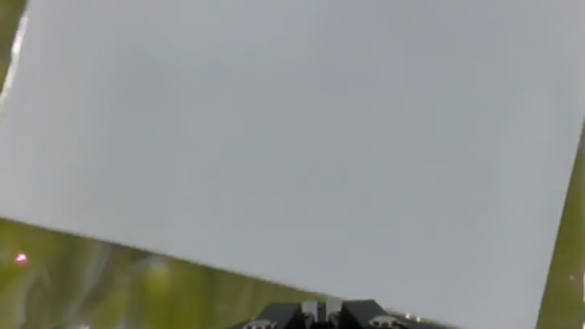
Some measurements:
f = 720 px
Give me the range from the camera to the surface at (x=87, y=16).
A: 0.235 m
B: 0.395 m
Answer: B
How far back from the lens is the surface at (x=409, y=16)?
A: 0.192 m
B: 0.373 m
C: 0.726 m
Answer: B
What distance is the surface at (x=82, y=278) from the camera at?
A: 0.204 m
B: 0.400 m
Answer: B
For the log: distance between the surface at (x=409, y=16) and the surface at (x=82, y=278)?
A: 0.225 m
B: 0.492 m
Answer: A
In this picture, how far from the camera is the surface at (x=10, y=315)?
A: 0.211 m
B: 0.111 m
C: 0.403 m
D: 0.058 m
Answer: C
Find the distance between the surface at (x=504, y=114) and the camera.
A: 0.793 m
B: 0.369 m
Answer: B
